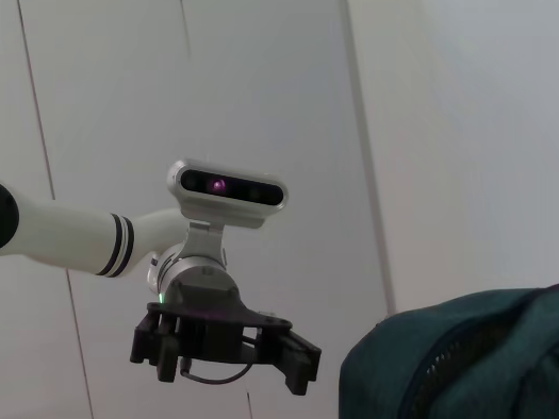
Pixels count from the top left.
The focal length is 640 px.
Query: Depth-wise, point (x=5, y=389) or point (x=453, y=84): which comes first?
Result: Point (x=453, y=84).
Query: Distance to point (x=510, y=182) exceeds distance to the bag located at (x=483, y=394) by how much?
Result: ~26.5 inches.
